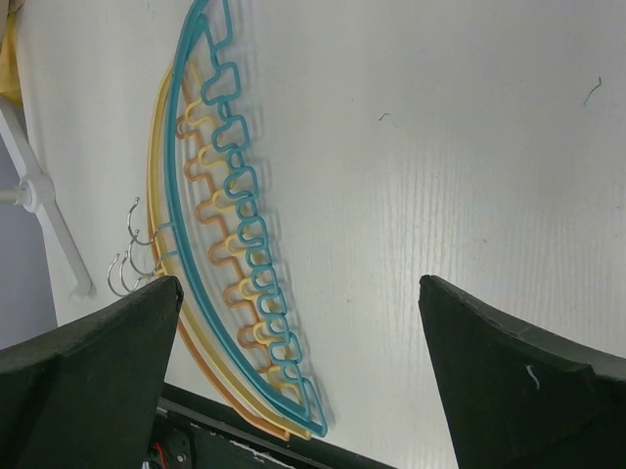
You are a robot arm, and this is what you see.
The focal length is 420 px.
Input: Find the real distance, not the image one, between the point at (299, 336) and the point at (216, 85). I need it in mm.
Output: 259 millimeters
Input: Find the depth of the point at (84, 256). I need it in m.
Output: 0.613 meters
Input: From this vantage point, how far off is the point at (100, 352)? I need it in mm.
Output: 90 millimeters
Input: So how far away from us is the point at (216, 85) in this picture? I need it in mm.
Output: 412 millimeters
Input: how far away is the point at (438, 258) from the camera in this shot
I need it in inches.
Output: 12.8 inches
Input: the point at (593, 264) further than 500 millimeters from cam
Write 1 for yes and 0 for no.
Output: 0
